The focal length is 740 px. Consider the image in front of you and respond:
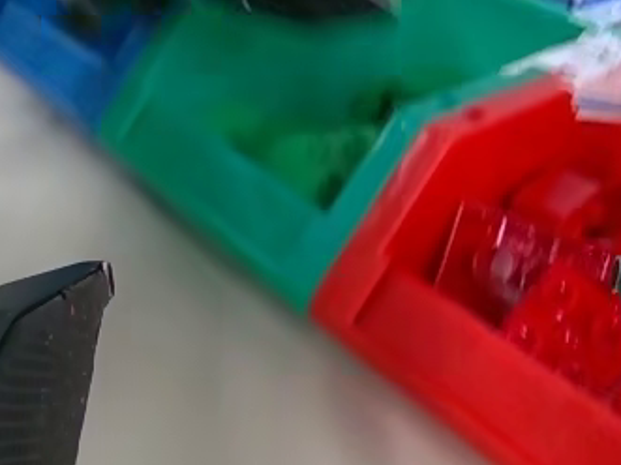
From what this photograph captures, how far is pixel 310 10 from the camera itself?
0.701ft

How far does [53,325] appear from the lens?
0.272 feet

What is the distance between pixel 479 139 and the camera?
22.7 centimetres

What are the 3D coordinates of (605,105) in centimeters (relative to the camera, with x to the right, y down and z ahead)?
(11.1, -4.8, 27.6)

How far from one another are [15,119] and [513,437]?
0.279m

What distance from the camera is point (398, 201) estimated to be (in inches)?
8.57

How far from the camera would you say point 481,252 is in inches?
9.26

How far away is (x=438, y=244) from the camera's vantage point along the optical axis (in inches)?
9.21

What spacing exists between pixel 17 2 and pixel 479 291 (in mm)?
240

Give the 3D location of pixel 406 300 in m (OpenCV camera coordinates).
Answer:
(0.028, 0.020, 0.220)

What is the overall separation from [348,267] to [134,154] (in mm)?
105

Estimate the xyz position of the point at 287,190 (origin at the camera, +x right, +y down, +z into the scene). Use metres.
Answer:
(-0.007, -0.014, 0.246)

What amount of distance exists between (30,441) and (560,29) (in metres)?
0.284

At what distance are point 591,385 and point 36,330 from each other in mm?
167

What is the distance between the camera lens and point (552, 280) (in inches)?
8.42

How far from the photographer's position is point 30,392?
7.6cm

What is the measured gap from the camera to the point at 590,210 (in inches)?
9.99

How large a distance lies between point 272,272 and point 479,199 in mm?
71
